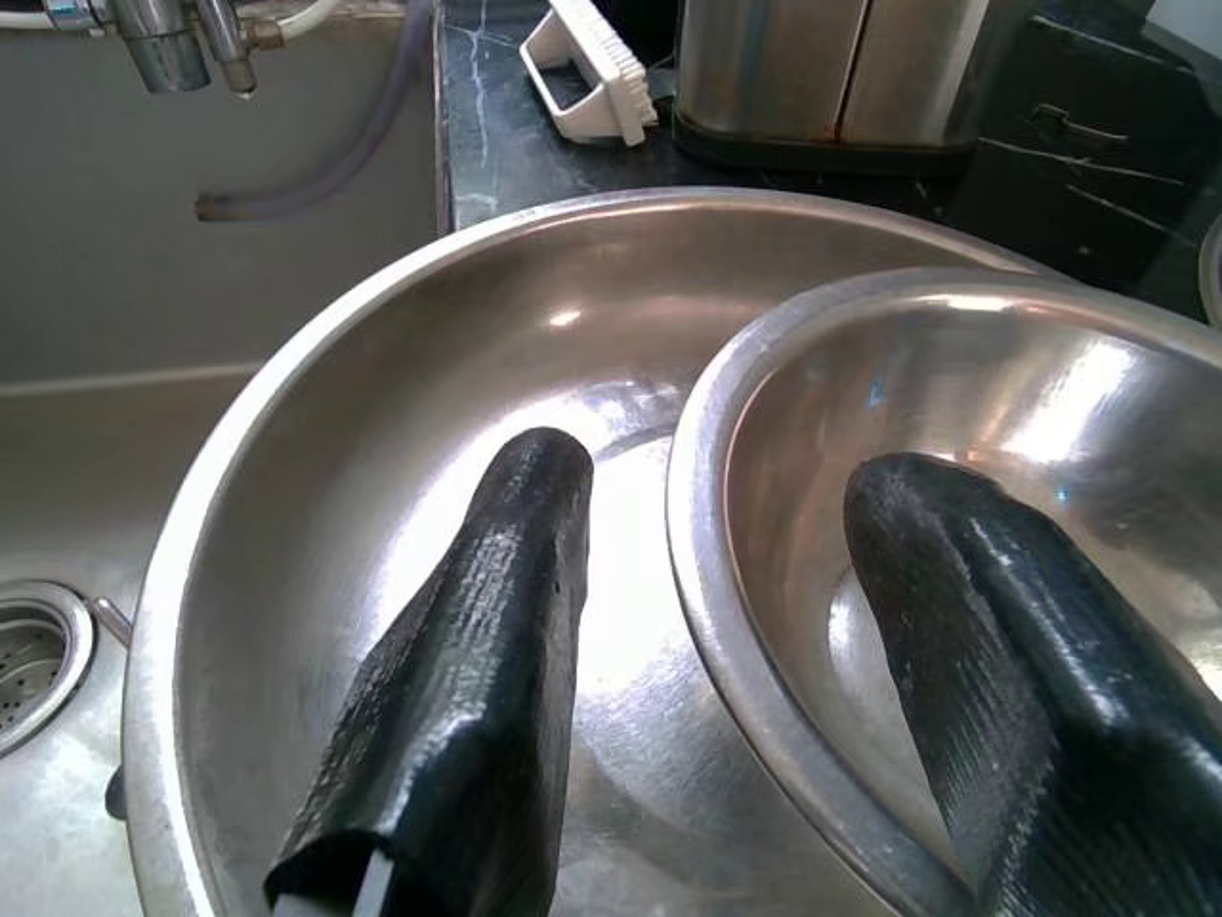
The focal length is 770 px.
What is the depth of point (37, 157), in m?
0.389
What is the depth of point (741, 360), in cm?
12.2
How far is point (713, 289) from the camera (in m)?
0.185
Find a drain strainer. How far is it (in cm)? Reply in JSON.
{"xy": [44, 619], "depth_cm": 40.9}
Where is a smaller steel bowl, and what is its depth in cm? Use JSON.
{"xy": [1075, 392], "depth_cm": 14.1}
